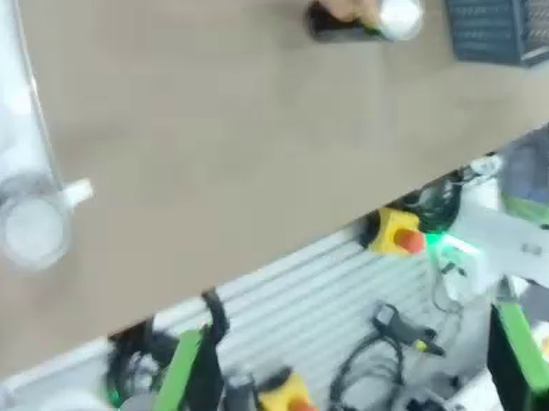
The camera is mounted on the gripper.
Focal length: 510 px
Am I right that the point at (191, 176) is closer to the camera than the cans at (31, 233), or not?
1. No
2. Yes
1
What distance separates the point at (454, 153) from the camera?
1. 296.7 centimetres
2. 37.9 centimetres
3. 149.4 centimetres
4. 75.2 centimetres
4
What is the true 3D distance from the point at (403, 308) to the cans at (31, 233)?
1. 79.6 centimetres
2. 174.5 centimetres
1
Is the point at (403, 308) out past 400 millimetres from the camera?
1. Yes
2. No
1
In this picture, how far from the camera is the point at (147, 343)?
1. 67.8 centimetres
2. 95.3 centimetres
1
